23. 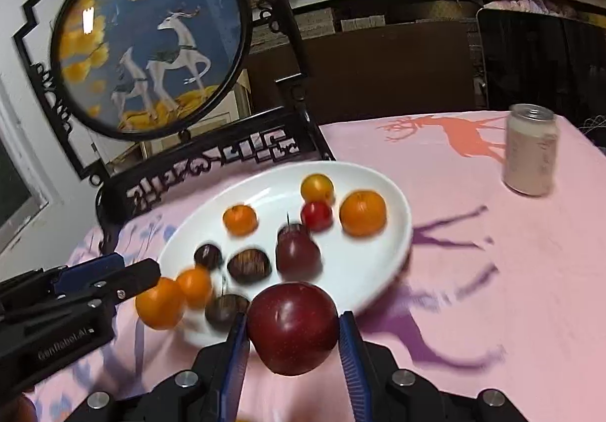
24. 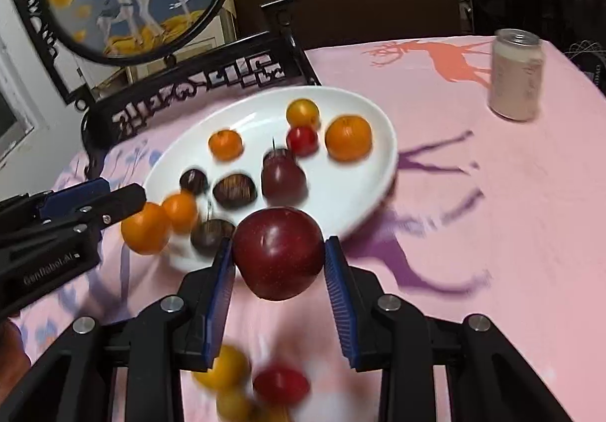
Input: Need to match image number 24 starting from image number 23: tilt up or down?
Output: down
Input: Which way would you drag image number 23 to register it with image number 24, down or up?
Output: up
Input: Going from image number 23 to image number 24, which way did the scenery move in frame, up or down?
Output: up
